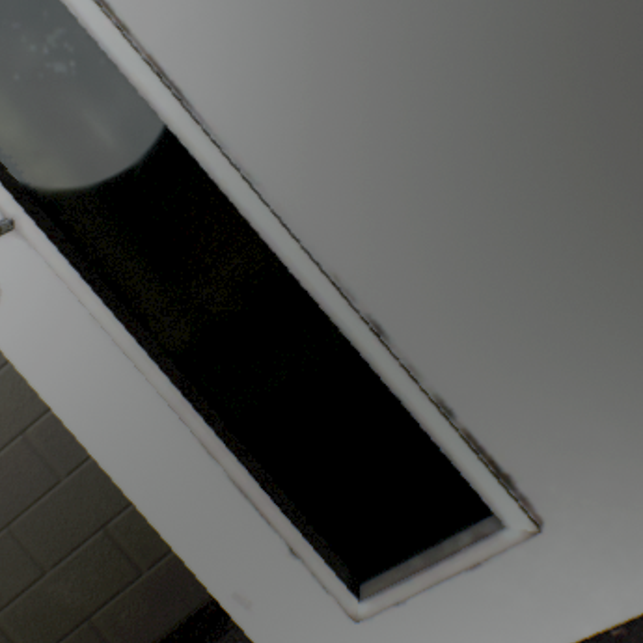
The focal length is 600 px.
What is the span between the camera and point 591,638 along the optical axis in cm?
100

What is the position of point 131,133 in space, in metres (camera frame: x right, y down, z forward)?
(-0.27, -0.26, 0.78)

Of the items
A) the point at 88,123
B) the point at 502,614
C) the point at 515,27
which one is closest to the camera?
the point at 515,27

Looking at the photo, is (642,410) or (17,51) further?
(642,410)

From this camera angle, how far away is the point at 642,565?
0.94 metres

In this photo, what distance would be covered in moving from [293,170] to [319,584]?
639 mm

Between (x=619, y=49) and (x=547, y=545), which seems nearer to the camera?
(x=619, y=49)

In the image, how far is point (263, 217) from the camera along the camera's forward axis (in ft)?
2.54

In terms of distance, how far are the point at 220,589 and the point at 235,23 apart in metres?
0.87

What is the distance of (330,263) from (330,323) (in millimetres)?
99

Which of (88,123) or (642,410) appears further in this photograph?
(642,410)

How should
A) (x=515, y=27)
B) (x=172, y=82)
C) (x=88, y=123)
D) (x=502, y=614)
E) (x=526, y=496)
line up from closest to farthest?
(x=515, y=27), (x=172, y=82), (x=88, y=123), (x=526, y=496), (x=502, y=614)

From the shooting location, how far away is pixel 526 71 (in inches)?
27.5

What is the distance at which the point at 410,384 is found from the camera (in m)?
0.85

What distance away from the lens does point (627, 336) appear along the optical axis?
2.69 ft

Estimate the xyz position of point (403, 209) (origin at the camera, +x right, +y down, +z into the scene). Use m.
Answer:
(0.10, -0.15, 0.77)

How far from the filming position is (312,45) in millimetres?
697

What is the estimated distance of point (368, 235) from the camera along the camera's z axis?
2.59 ft

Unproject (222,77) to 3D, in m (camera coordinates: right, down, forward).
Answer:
(-0.13, -0.32, 0.72)

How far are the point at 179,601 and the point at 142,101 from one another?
1430 mm

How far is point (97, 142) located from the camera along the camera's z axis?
79 cm

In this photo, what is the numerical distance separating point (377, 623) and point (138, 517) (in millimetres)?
857

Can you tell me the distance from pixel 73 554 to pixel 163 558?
0.24 m
